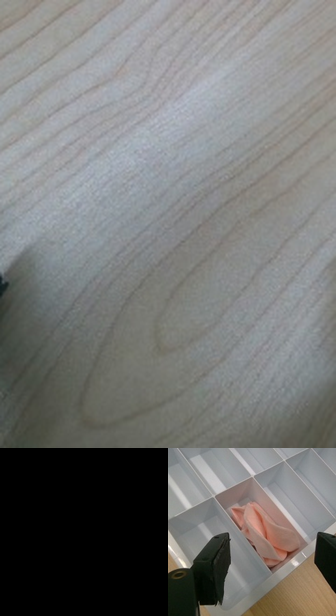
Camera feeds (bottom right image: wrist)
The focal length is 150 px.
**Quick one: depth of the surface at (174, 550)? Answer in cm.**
13.2 cm

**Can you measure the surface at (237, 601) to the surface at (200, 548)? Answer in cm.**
10.7 cm

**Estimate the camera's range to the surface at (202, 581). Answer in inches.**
2.7 in

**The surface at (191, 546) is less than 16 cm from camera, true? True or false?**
False

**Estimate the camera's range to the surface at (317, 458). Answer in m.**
0.237 m

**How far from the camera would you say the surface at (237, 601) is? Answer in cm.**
13.1 cm

